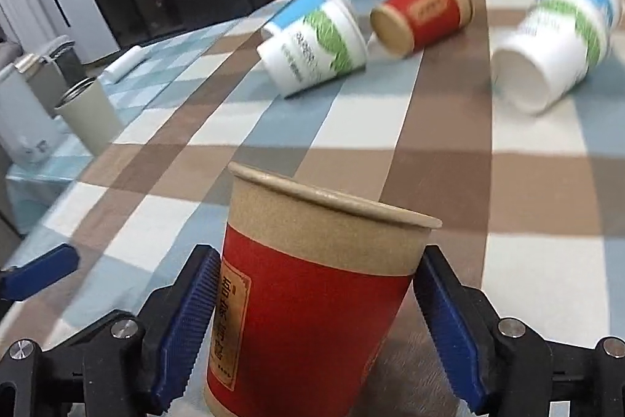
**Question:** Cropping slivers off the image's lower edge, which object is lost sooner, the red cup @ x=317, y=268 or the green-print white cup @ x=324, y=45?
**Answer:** the red cup

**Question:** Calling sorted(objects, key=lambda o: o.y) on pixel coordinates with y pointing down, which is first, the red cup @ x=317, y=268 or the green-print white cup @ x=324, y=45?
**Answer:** the green-print white cup

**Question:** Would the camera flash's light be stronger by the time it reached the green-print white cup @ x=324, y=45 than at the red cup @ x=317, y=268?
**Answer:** no

